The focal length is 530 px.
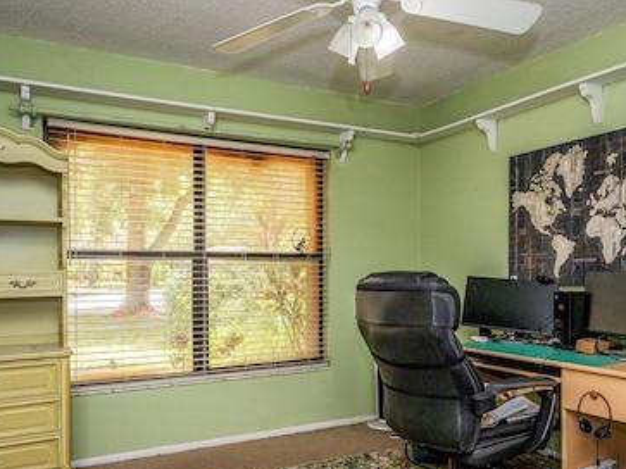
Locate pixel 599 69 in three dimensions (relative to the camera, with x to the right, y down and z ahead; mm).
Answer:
(1633, -927, 3174)

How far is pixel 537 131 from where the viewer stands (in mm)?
3529

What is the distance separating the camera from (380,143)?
4.33 metres

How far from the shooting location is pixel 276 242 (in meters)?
3.87

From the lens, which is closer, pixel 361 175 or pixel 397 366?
pixel 397 366

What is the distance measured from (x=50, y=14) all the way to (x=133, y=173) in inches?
37.9

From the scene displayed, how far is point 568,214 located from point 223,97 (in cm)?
234

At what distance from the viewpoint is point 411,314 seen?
2.22 m

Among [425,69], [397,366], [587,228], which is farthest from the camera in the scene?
[425,69]

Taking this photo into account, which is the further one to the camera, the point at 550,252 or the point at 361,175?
the point at 361,175

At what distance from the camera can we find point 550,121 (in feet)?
11.3

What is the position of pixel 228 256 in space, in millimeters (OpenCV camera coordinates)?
(-590, 159, 3656)

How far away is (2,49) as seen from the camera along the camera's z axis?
3.08 meters

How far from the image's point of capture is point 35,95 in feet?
10.2

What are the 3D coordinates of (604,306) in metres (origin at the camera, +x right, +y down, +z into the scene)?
(1.49, 0.37, 2.72)

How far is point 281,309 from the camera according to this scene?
3873 millimetres

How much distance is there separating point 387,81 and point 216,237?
166 centimetres

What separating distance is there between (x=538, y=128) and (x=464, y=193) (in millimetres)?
724

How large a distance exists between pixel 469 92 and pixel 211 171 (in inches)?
79.1

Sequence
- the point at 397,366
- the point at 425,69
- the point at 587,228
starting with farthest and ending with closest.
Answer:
1. the point at 425,69
2. the point at 587,228
3. the point at 397,366

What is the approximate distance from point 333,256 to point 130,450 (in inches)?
77.4

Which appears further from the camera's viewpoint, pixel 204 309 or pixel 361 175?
pixel 361 175

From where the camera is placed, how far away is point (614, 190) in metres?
3.02
